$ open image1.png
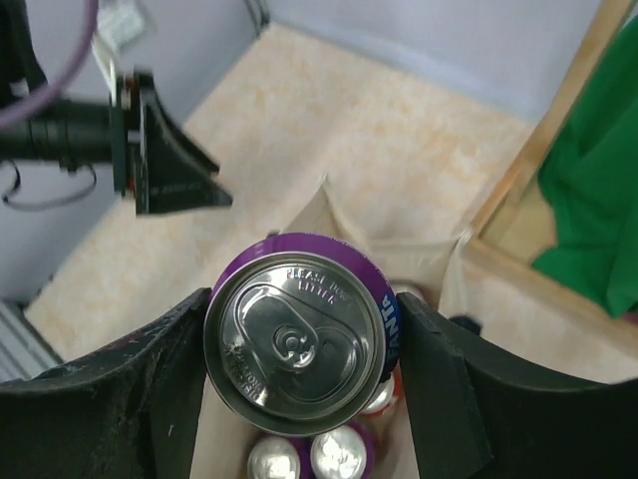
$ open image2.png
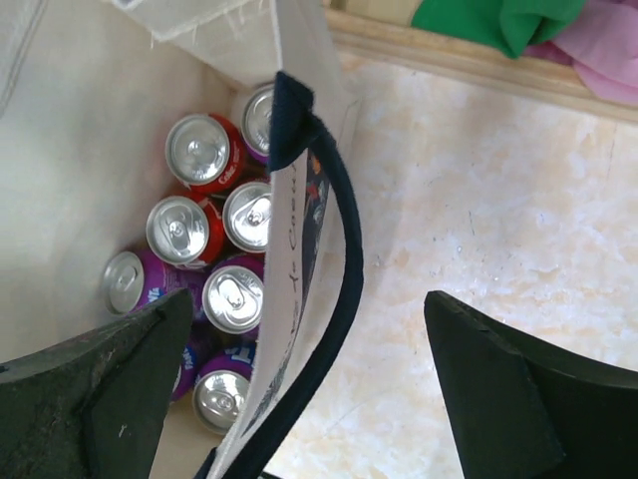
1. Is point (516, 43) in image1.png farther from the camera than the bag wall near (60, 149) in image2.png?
Yep
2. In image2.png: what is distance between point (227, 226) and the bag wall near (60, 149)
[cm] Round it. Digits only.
12
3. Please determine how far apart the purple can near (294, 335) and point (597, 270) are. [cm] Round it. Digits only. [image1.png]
47
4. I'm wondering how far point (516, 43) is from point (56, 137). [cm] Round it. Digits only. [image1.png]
56
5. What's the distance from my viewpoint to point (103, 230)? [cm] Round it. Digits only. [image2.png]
32
